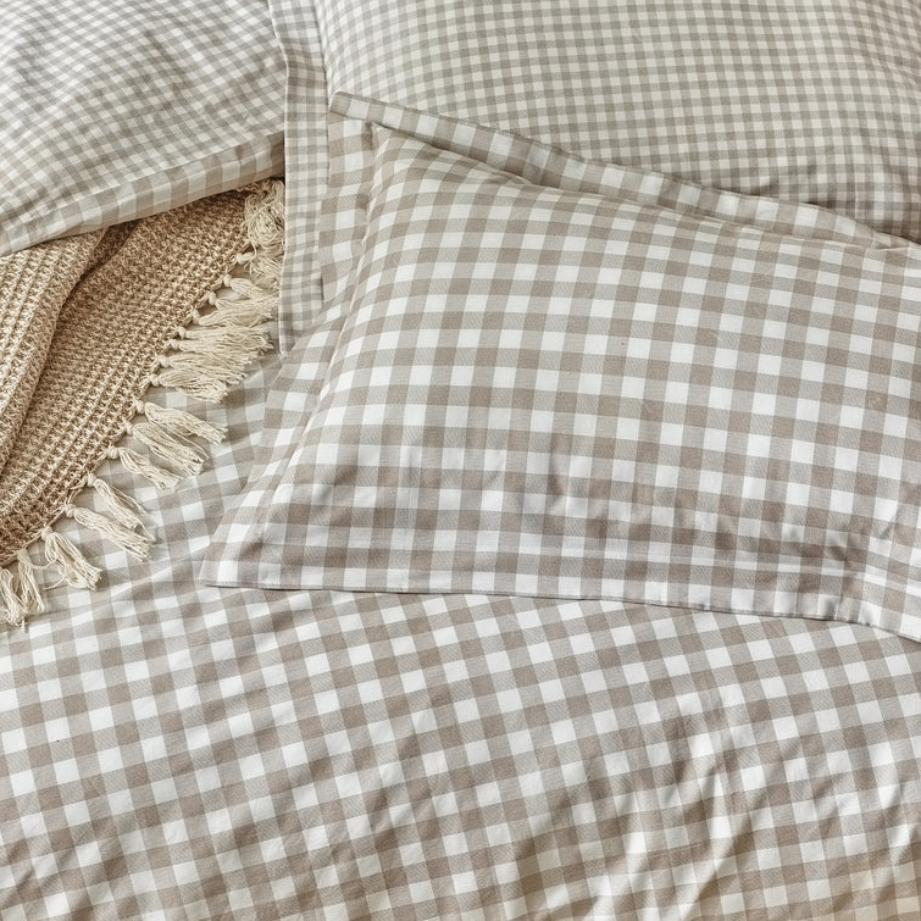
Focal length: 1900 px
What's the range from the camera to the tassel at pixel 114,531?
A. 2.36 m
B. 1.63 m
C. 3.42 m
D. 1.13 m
B. 1.63 m
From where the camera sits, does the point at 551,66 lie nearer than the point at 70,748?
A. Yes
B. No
B. No
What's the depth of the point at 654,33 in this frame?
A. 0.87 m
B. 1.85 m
B. 1.85 m
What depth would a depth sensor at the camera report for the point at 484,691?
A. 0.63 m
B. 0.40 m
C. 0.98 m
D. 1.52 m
D. 1.52 m
